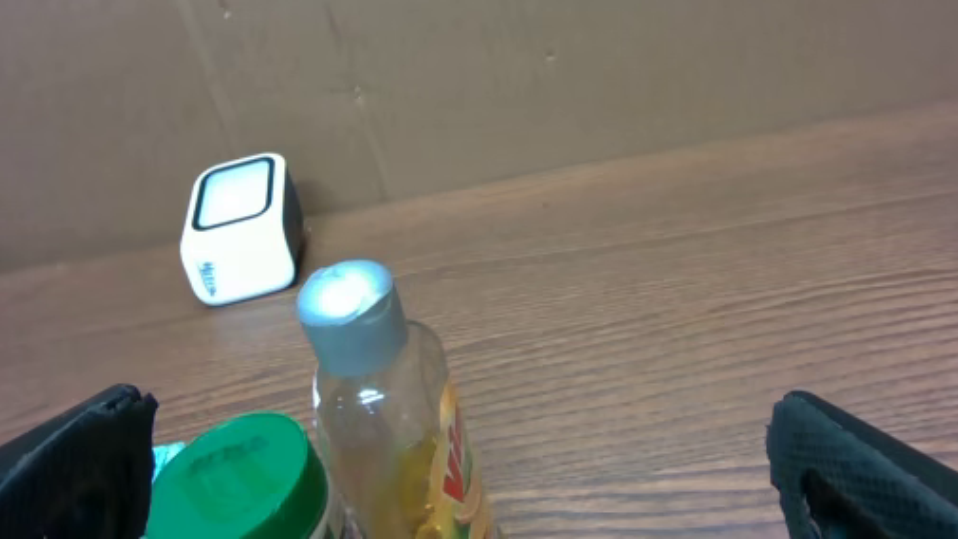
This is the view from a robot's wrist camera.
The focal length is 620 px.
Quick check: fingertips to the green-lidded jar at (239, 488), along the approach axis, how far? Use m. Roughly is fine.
Around 0.09 m forward.
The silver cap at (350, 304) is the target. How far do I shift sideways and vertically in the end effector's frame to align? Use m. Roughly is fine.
In gripper coordinates, pointing the fingers straight at the silver cap at (350, 304) calls for a shift of 0.04 m to the left and 0.04 m down.
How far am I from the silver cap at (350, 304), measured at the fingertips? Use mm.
Close to 97 mm.
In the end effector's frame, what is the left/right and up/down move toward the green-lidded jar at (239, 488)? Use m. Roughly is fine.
The gripper should go 0.09 m to the left and 0.13 m down.
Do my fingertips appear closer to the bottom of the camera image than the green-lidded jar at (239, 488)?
No.
